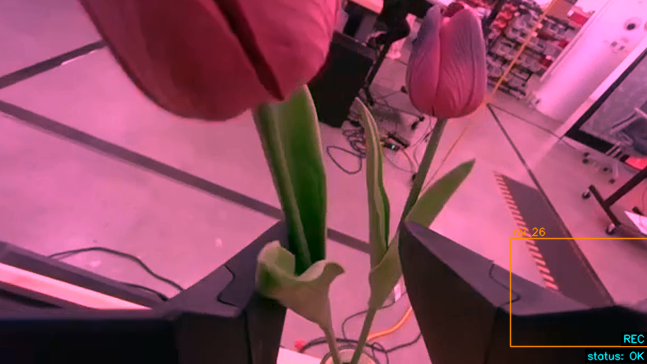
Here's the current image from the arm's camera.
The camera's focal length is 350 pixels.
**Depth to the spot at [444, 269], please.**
0.08 m

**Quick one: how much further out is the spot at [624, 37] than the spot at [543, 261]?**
2.27 m

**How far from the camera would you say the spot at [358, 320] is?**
1.44 m

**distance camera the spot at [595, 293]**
2.29 m

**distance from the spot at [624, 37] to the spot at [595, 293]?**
4.21 m

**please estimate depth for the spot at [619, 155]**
4.68 m

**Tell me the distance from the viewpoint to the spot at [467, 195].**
2.65 m

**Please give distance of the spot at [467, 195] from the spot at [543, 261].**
0.67 m

